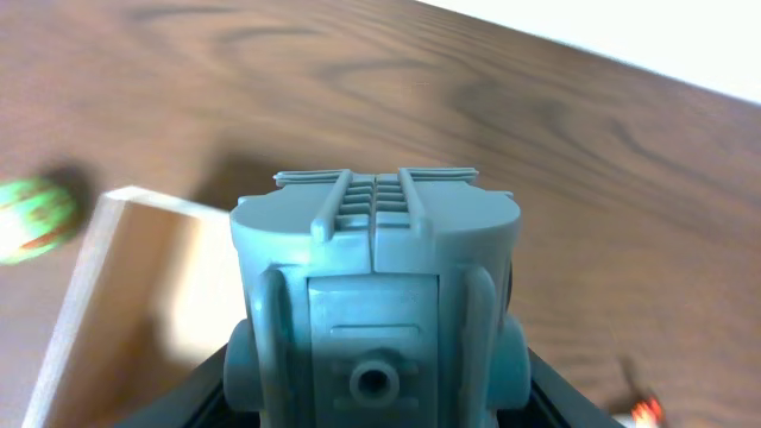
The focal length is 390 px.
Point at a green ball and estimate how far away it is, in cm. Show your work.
Position in the image: (38, 206)
Endpoints: (38, 178), (38, 255)
Apparent size = 255 - 178 = 77 px
Real size ~ 6.3 cm
Distance from the camera = focal length * real size / apparent size = 390 * 6.3 / 77 = 31.9 cm
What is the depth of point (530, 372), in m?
0.07
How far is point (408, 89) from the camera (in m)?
0.39
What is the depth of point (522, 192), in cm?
38.3
